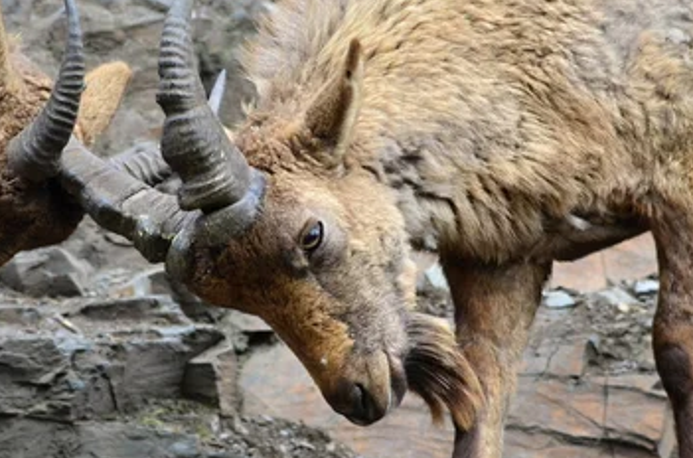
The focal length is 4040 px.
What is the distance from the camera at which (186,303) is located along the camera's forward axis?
2084 centimetres

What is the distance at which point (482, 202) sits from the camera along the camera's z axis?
1456cm

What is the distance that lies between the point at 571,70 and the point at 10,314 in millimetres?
5847

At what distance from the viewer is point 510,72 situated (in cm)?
1467

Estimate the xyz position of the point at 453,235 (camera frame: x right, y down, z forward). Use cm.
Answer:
(39, 3, 1467)

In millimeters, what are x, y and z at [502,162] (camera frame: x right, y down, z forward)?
(559, -237, 14497)

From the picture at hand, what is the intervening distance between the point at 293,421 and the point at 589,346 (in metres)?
1.49

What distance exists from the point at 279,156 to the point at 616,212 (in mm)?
1698

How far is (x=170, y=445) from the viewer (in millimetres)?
18786

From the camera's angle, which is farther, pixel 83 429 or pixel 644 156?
pixel 83 429

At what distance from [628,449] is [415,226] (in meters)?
4.77

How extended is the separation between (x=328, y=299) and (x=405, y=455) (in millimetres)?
5707

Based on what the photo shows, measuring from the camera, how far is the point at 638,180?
48.4ft

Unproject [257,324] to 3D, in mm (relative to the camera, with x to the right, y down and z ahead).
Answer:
(-450, 485, 20464)

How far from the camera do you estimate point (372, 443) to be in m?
19.3

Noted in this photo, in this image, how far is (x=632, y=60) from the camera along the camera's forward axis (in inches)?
581

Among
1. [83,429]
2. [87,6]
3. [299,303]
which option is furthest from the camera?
[87,6]

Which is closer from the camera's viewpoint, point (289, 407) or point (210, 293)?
point (210, 293)

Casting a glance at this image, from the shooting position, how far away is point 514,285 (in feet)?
50.5

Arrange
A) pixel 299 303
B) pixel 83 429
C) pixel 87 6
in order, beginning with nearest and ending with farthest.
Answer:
pixel 299 303
pixel 83 429
pixel 87 6

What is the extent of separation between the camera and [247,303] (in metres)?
13.5

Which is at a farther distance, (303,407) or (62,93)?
(303,407)

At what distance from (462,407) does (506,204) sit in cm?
75
